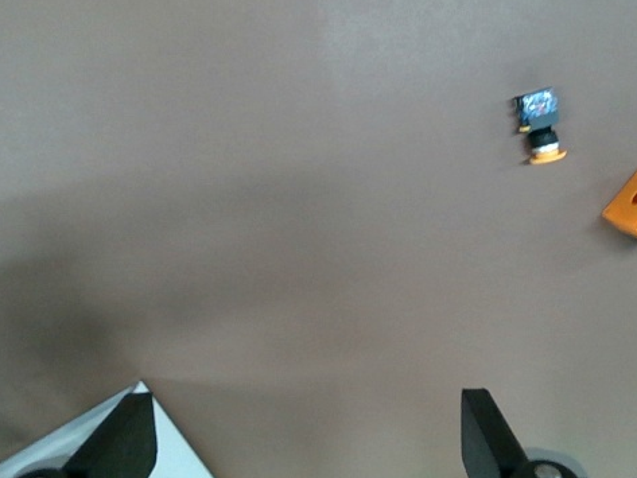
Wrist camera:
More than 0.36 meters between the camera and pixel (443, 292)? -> yep
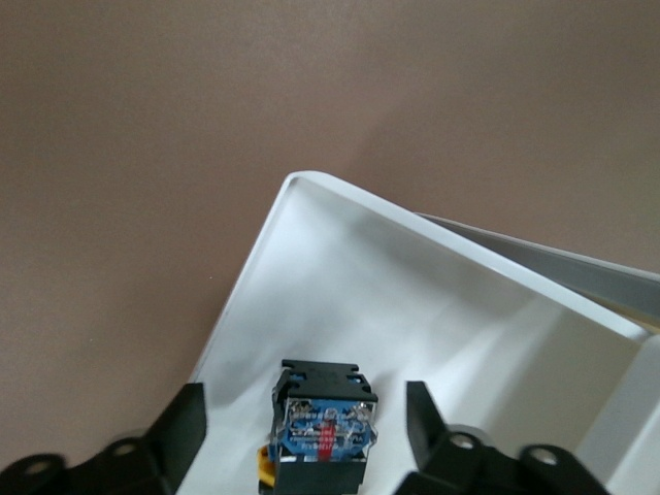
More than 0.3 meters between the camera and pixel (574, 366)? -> nope
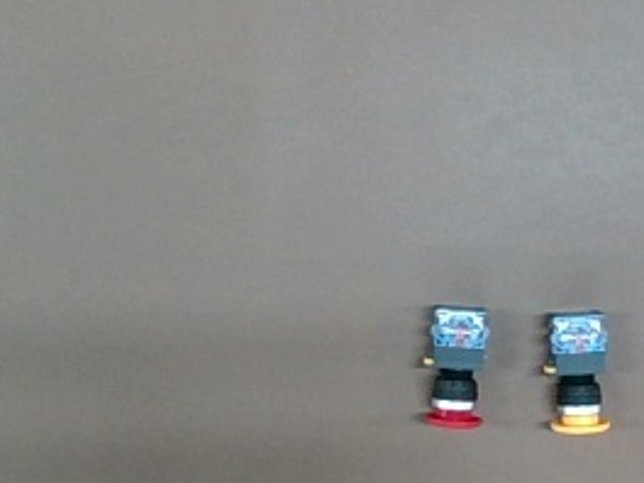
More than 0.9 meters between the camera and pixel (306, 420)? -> nope
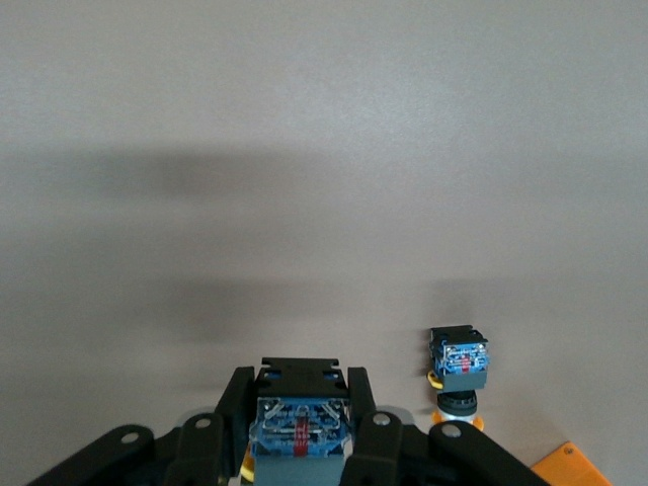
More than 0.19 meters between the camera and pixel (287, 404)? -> nope
